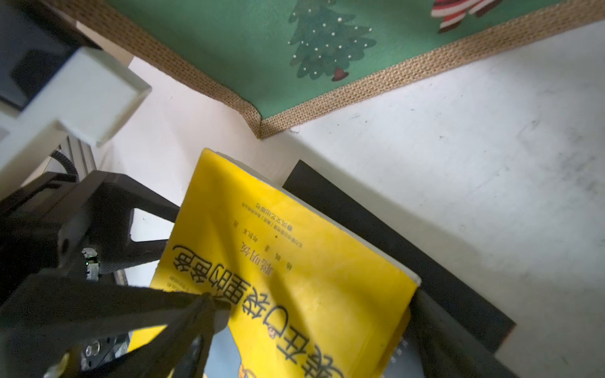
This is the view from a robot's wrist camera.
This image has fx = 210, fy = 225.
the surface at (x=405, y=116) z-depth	15cm
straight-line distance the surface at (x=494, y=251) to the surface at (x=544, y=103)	8cm
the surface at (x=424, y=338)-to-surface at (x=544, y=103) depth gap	3cm
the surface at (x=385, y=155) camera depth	15cm
